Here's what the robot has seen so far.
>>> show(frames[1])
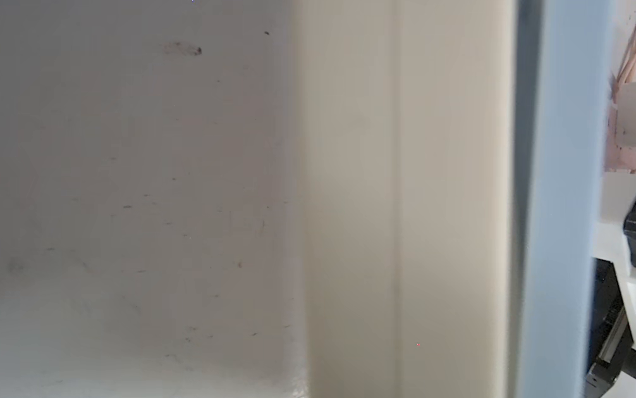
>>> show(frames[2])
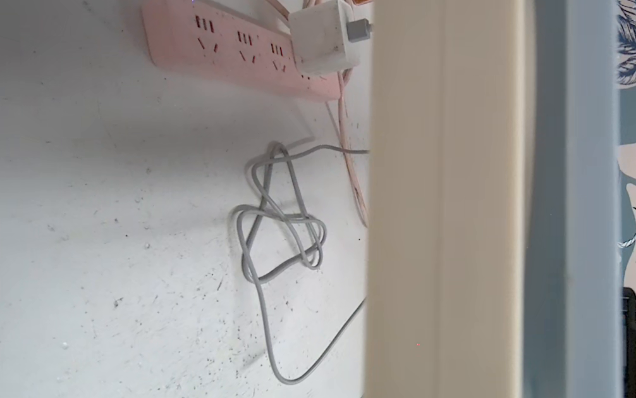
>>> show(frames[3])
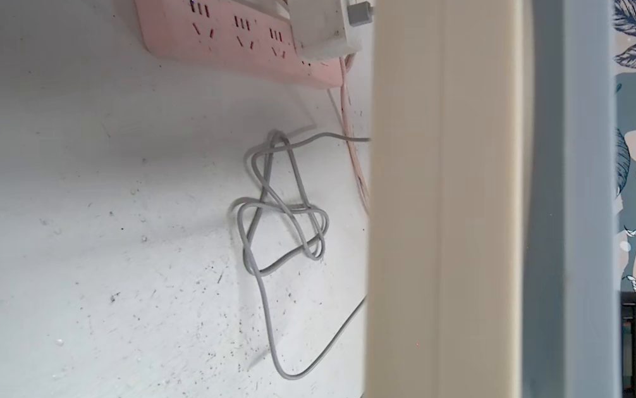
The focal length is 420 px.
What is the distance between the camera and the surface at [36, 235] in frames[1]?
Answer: 14.7 cm
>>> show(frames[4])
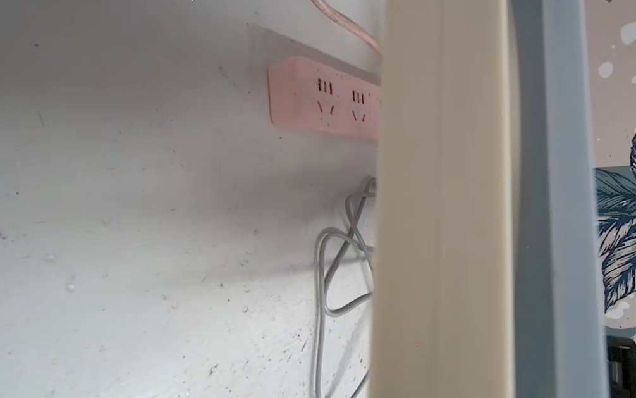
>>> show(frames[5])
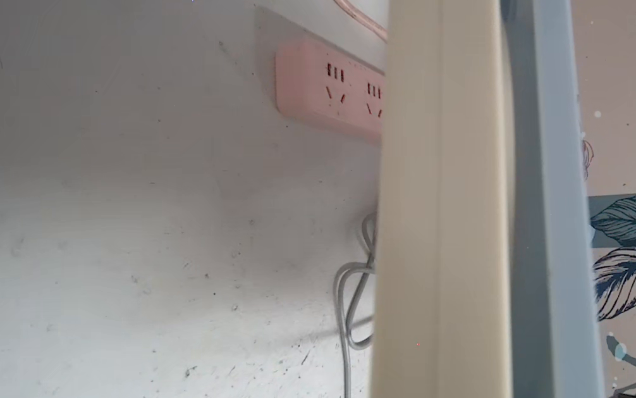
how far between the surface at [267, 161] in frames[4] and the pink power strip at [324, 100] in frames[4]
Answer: 5.8 cm
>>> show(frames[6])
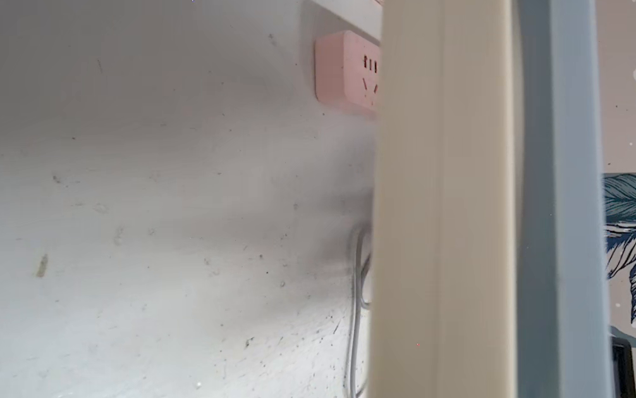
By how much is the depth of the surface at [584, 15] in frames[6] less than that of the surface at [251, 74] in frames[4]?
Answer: 24.6 cm
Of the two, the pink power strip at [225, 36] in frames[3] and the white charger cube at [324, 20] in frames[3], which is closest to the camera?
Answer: The pink power strip
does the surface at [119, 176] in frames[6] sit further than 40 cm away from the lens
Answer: No
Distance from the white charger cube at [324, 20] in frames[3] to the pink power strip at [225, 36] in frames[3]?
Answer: 10.0 cm
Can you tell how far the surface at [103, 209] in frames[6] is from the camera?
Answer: 21.0 cm
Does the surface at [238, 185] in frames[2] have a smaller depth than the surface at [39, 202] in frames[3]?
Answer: No
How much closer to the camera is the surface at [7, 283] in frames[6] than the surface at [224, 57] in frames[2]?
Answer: 18.3 cm
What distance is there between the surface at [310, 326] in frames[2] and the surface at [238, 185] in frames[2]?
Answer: 16.0 cm
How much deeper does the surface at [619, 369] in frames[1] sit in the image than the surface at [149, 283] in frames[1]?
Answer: 3.9 cm
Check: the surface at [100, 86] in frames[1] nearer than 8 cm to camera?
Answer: No
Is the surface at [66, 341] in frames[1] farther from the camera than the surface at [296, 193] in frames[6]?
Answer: No
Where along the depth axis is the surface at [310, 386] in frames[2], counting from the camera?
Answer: 44.5 cm
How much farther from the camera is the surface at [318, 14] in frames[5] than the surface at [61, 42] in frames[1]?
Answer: 18.7 cm
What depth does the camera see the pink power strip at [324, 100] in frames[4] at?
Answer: 32.3 cm
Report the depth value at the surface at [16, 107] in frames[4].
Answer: 21.3 cm
